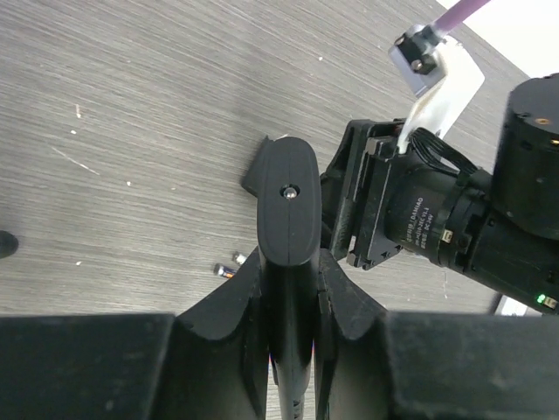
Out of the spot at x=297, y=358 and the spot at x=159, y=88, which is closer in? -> The spot at x=297, y=358
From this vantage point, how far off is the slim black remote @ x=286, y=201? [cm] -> 8.5 cm
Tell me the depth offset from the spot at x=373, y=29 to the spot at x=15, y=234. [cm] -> -23.3 cm
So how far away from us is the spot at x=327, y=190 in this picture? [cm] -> 26.1 cm
